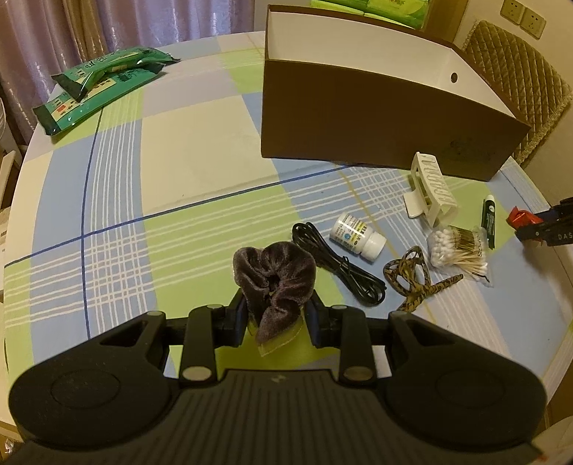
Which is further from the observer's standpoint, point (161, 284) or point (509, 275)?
point (509, 275)

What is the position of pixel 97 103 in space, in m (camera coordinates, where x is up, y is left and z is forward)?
(0.194, 0.283, 0.307)

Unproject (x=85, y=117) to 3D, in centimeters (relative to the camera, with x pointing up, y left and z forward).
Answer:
(17.4, 30.5, 30.8)

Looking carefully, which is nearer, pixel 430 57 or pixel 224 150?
pixel 224 150

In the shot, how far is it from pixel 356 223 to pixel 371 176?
95mm

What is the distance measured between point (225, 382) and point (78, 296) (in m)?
0.218

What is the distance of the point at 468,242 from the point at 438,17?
88.1cm

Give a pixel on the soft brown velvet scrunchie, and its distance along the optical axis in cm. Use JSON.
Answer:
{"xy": [274, 279], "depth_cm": 13.8}

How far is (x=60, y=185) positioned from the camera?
245 mm

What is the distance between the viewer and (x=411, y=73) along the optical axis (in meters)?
0.411

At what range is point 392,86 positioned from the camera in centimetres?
20.8

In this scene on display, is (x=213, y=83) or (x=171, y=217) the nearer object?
(x=171, y=217)

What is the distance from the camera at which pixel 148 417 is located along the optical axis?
1.65 inches

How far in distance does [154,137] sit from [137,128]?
3.8cm

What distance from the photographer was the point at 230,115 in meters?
0.327

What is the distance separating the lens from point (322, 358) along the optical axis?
19.1cm

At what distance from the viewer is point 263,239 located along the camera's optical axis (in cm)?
24.3

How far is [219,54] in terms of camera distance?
0.425m
